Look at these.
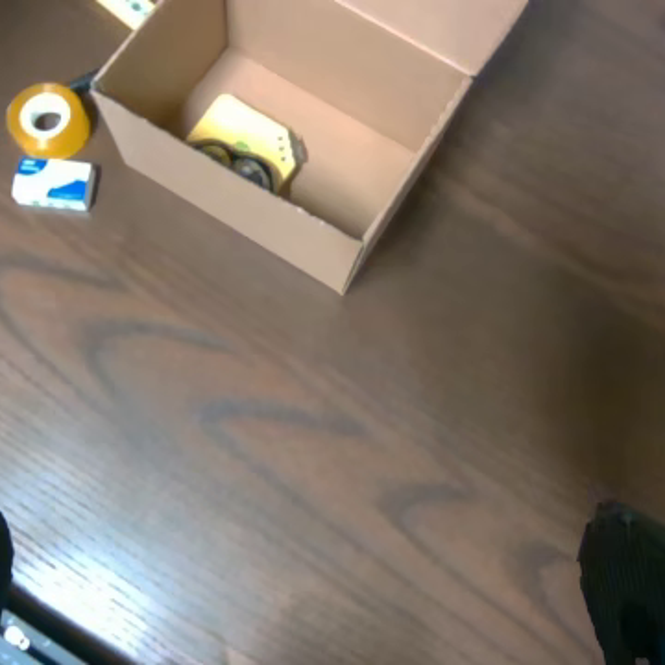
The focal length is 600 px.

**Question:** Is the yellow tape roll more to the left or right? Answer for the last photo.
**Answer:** left

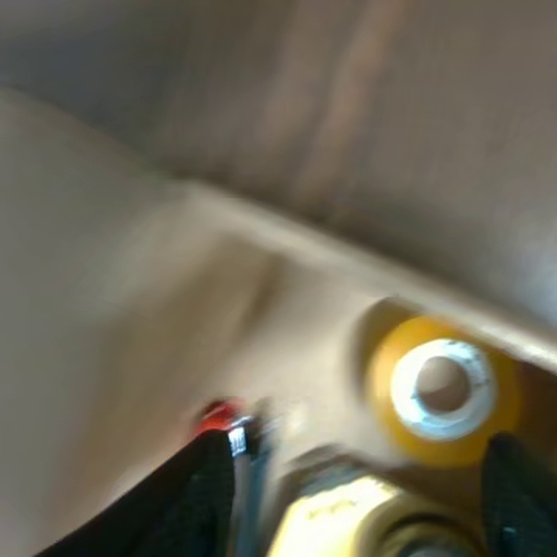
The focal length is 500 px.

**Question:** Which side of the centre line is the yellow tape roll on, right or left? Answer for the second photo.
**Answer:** right

